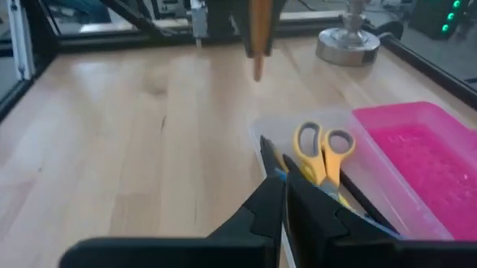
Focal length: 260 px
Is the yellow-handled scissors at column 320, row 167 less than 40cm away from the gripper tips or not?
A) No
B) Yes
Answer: B
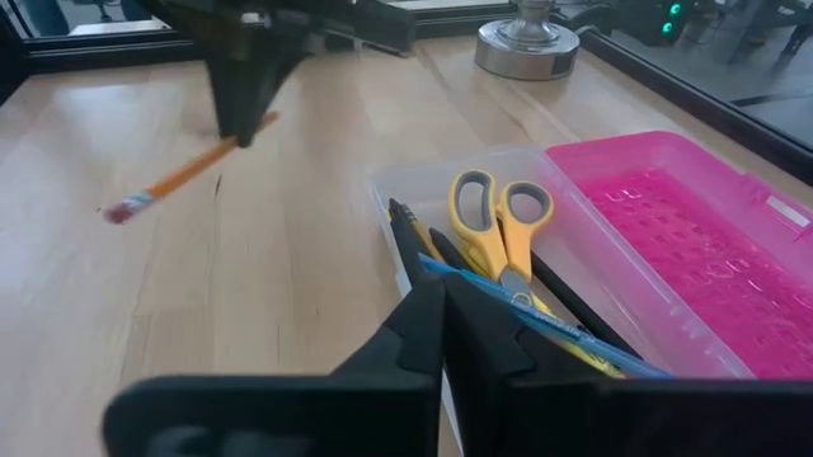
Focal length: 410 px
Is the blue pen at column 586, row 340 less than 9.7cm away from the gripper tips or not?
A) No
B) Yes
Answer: A
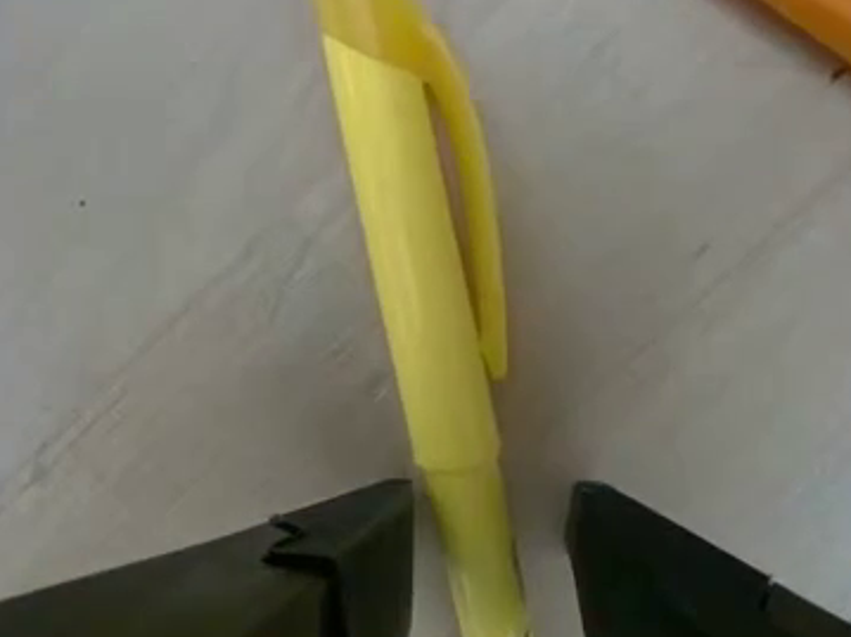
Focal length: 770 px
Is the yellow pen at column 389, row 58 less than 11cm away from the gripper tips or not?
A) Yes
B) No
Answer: A
